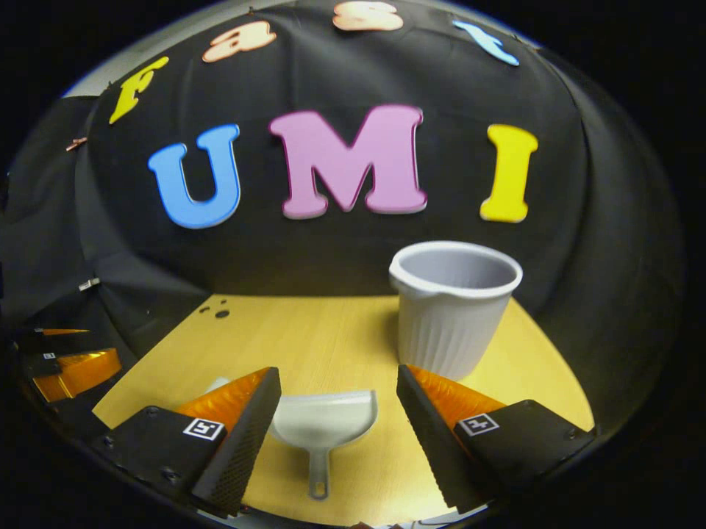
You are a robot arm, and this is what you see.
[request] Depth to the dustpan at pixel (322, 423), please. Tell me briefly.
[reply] The dustpan at pixel (322, 423) sits 30.4 centimeters from the camera.
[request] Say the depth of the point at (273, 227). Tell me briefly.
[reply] The depth at the point at (273, 227) is 61.1 centimeters.
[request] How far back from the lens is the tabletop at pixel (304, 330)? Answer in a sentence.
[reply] Measured from the camera, the tabletop at pixel (304, 330) is 57.0 centimeters away.
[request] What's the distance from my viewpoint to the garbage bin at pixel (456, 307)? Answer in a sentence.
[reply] The garbage bin at pixel (456, 307) lies at roughly 29.5 centimeters from the camera.
